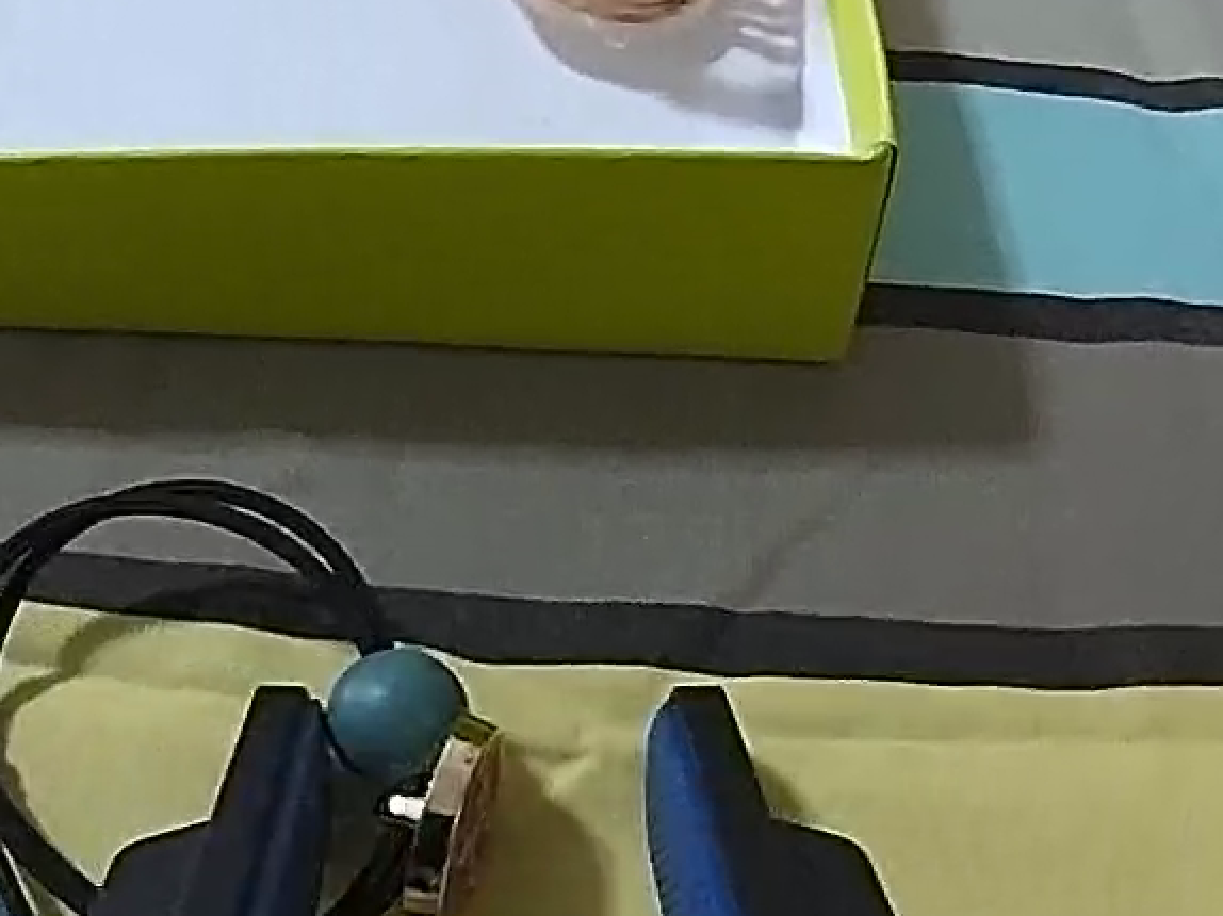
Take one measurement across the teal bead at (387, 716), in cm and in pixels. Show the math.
Actual size ≈ 1.3 cm
Edge pixels: (355, 768), (427, 652)
Apparent size = √((427 − 355)² + (768 − 652)²) = 137 px
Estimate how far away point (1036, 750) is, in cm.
12.4
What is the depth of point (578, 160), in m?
0.133
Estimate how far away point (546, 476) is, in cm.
14.9
